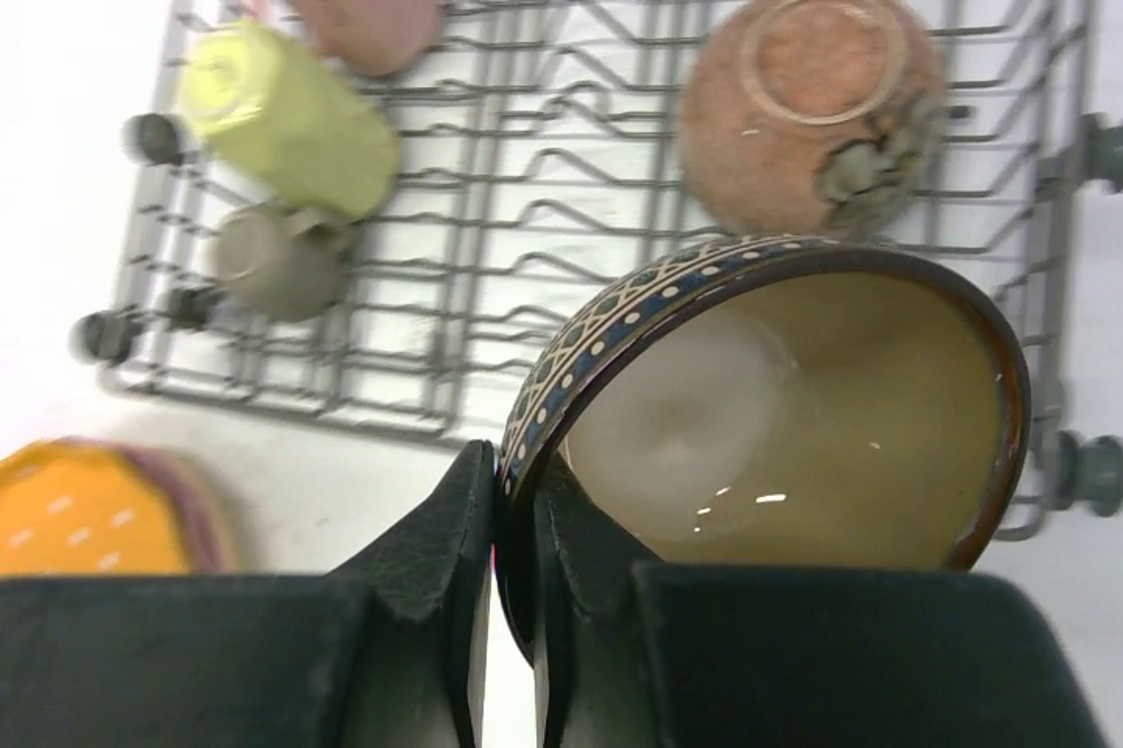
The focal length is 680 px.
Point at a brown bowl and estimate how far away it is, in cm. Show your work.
Location: (818, 94)
Edges: (680, 118), (944, 118)
Span in the image = 944 - 680 = 264 px
Actual span: about 11.8 cm
Distance = focal length * actual span / span in the image = 680 * 11.8 / 264 = 30.4 cm
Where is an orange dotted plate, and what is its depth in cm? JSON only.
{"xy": [60, 513], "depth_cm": 41.3}
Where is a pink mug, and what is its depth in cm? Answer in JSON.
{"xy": [371, 31], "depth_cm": 39.9}
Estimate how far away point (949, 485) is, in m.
0.153
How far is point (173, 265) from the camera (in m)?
0.478
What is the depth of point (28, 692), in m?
0.030
